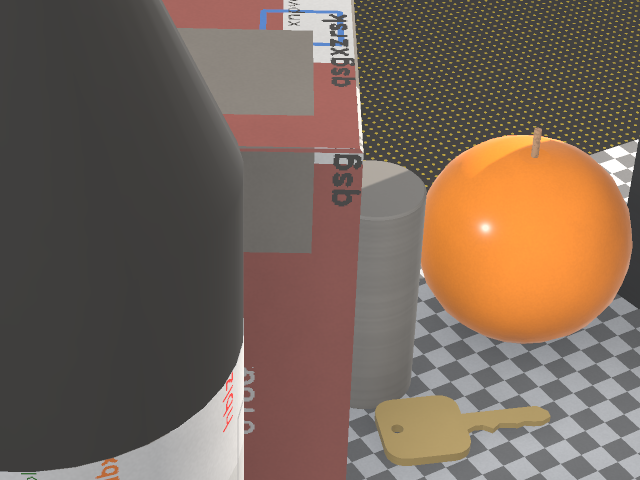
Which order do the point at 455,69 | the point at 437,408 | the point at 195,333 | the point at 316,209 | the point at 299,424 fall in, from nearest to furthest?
the point at 195,333 < the point at 316,209 < the point at 299,424 < the point at 437,408 < the point at 455,69

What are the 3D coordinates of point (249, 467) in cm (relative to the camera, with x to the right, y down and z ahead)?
(-1.8, 5.7, 38.1)

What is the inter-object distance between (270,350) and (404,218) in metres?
0.104

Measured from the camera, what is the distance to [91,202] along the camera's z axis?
0.770 feet

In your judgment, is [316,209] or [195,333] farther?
[316,209]

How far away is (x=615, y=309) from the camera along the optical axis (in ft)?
1.769

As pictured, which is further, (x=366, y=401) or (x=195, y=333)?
(x=366, y=401)

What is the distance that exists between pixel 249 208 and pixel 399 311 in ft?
0.479

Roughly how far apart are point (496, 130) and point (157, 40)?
1.582 meters

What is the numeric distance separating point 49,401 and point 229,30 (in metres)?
0.146

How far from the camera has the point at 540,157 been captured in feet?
1.624

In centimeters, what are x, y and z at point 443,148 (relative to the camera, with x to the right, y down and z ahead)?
(14.4, -10.7, 176.8)

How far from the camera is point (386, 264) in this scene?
0.458 meters

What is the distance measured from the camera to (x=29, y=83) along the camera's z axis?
22.8 cm

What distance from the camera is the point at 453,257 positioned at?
1.611 ft

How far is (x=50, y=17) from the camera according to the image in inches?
8.94

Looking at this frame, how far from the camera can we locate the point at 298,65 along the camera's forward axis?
35.5 cm
